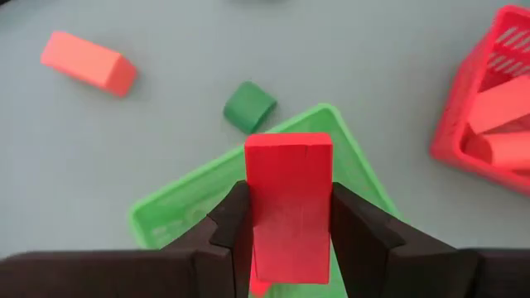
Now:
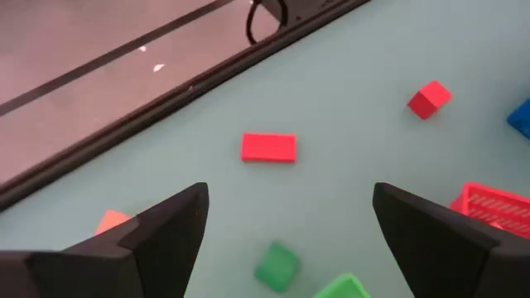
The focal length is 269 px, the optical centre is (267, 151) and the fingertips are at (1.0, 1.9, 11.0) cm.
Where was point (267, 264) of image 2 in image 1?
[236, 101]
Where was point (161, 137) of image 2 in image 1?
out of view
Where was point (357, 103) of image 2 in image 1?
out of view
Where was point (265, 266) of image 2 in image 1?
[234, 103]
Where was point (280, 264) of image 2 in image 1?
[251, 102]
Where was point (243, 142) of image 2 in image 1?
out of view
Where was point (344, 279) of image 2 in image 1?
[319, 108]
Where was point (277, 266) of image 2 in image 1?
[249, 105]
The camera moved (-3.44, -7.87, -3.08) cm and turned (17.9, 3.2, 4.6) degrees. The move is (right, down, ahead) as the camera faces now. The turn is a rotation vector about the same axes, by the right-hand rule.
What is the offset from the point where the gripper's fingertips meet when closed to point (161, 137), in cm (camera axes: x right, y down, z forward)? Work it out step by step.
In image 1: out of view, so can't triangulate
Depth by eye ≈ 32.0 cm
Right of the camera = (x - centre x) · depth / focal length = (161 - 267) · 32.0 / 269 = -12.6 cm
Down from the camera = (y - centre y) · depth / focal length = (137 - 151) · 32.0 / 269 = -1.7 cm
Offset = (right, down, depth) - fingertips = (-12.6, -1.7, 32.0) - (1.0, 1.9, 11.0) = (-13.6, -3.6, 21.0) cm
Between the fingers? no
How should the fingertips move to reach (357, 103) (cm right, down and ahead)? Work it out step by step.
In image 1: out of view, so can't triangulate
Depth by eye ≈ 34.0 cm
Right of the camera = (x - centre x) · depth / focal length = (357 - 267) · 34.0 / 269 = 11.4 cm
Down from the camera = (y - centre y) · depth / focal length = (103 - 151) · 34.0 / 269 = -6.1 cm
Offset = (right, down, depth) - fingertips = (11.4, -6.1, 34.0) - (1.0, 1.9, 11.0) = (10.4, -8.0, 23.0) cm
Between the fingers? no
